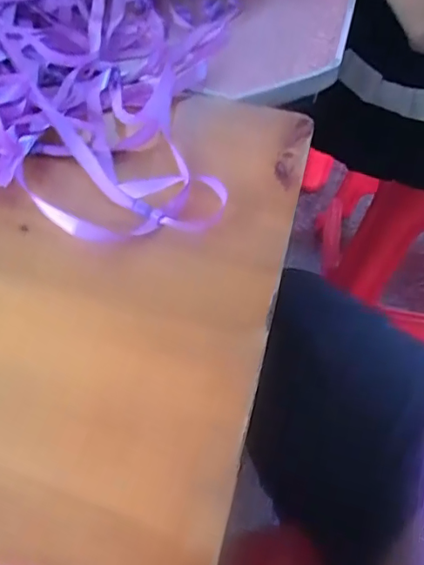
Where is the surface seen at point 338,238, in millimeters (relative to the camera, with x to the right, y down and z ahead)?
(318, -110, 1296)

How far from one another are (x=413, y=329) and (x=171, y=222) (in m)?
0.831

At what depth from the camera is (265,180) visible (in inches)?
12.89

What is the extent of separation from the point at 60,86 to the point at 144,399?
24.4 cm

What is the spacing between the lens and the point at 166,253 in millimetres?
291

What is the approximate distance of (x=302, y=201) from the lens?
1343 mm

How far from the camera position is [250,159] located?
13.24 inches

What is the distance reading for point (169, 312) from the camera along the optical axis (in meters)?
0.274

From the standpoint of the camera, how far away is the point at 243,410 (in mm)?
244

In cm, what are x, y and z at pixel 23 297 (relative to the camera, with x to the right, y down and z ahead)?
(-10.0, 0.8, 27.2)

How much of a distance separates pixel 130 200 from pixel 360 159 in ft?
1.611

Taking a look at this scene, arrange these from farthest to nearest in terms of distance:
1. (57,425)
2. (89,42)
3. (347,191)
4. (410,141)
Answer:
1. (347,191)
2. (410,141)
3. (89,42)
4. (57,425)

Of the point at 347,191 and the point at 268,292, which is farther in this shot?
the point at 347,191

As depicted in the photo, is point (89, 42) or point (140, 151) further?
point (89, 42)

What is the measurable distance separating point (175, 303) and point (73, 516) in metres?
0.113

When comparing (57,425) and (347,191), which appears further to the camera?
(347,191)

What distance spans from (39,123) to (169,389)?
198 mm

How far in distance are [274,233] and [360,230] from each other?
62.8cm

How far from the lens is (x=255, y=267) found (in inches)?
11.35

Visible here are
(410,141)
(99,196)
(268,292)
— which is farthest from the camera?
(410,141)

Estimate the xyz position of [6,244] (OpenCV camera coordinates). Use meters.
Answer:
(-0.117, -0.022, 0.292)

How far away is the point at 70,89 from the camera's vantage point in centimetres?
37.1

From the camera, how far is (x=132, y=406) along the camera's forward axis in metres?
0.243
